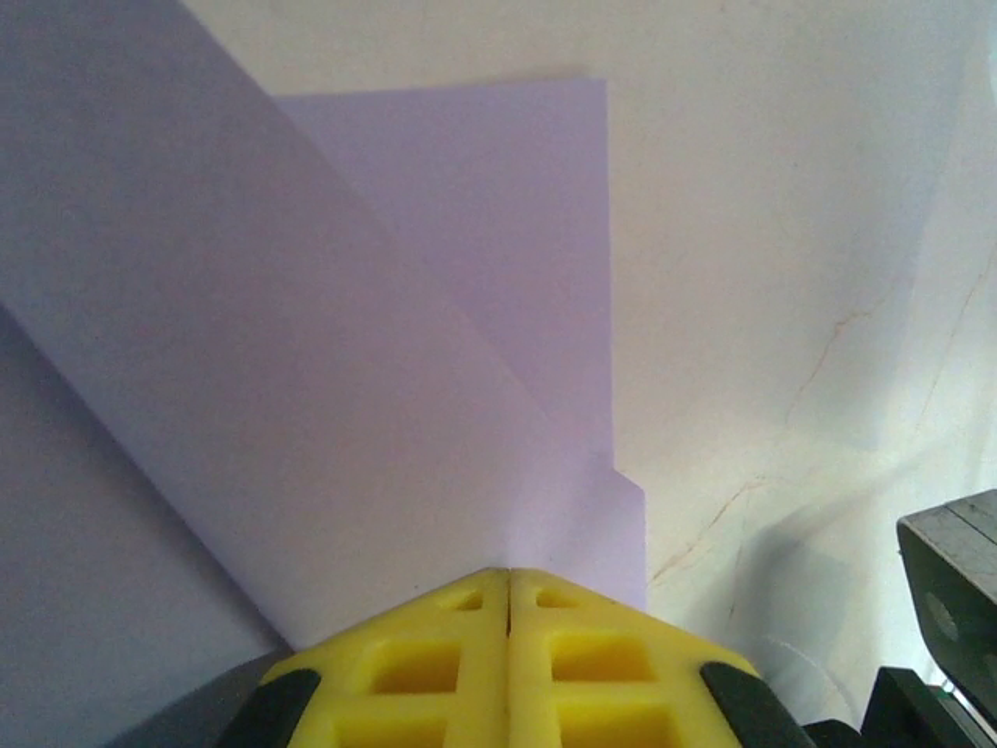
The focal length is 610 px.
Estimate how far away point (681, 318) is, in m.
0.11
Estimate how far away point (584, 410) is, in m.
0.10
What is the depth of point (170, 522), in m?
0.06
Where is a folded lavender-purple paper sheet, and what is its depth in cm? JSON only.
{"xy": [312, 390], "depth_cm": 6.6}
